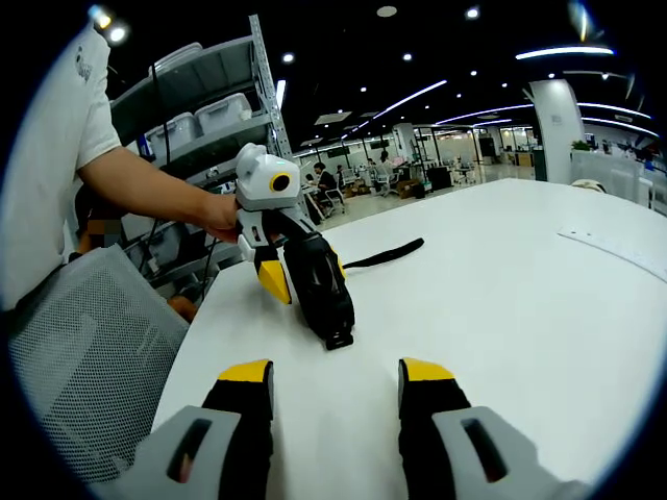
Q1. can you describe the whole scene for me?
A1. a robot gripper with yellow-tipped fingers is over a white table in a big open office with a dark ceiling and bright lights. on the left, someone in a white shirt is holding a white, black and yellow handheld device against a black object on the table. behind them are metal shelves with plastic bins, and farther back people are sitting in office chairs.

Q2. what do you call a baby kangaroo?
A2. a joey

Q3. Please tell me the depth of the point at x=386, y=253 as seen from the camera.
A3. 297 millimetres.

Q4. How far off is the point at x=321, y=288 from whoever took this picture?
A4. 180 millimetres.

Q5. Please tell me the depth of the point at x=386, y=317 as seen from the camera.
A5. 197 millimetres.

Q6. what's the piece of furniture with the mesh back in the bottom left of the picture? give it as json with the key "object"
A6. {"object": "chair"}

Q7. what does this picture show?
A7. it shows a gripper's view of a white table in an office, where a person on the left is holding a white, black and yellow device.

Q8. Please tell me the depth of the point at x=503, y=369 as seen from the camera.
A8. 101 millimetres.

